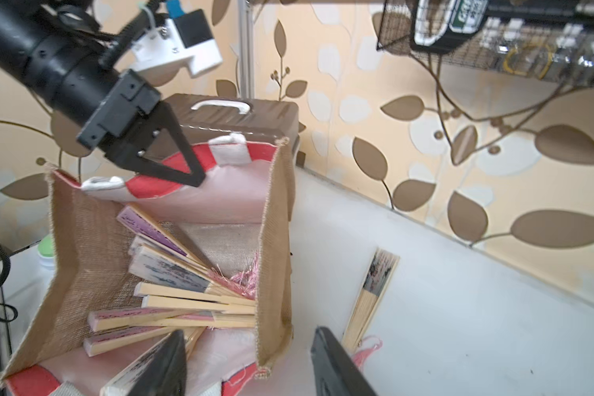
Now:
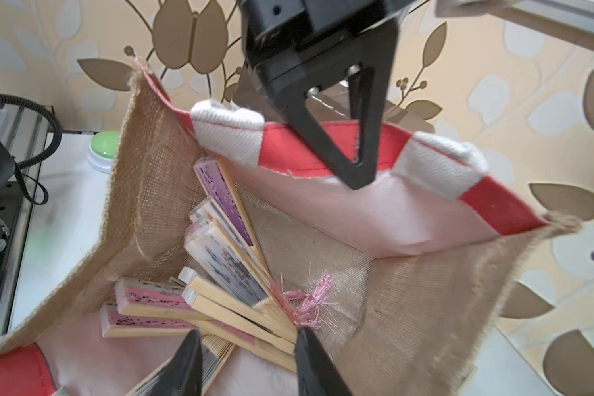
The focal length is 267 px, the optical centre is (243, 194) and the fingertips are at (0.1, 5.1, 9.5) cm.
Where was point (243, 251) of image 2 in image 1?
[178, 258]
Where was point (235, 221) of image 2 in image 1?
[163, 242]
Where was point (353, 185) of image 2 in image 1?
[195, 184]
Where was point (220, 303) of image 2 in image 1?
[171, 296]
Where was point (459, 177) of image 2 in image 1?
[240, 150]
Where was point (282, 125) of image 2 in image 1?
[138, 174]
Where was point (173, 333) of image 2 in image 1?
[144, 337]
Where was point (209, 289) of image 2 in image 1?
[158, 288]
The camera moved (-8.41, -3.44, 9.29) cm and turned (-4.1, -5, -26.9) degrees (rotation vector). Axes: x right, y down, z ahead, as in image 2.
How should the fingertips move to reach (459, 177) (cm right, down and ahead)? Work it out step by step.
Match in image 1: (240, 150)
Lens distortion: small
With the camera's turn undone = (240, 150) rotated by (4.1, 5, 26.9) degrees = (288, 139)
Parallax in x = 288 − 459 = -171 px
Pixels from centre = 288 − 243 = 45 px
Depth = (focal length × move right − pixels from centre × move ahead) ÷ parallax = (267 × (-8.41) − 45 × 9.29) ÷ (-171) = (-2245.47 − 418.05) ÷ (-171) = -2663.52 ÷ (-171) = 15.6 cm
Right of the camera = (x − centre x) × depth ÷ focal length = (459 − 243) × 15.6 ÷ 267 = 12.6 cm
Down from the camera = (y − centre y) × depth ÷ focal length = (177 − 194) × 15.6 ÷ 267 = -1.0 cm
Offset = (right, down, depth) − fingertips = (12.6, -1.0, 15.6) − (0.1, 5.1, 9.5) = (12.5, -6.1, 6.1) cm
Between the fingers? no
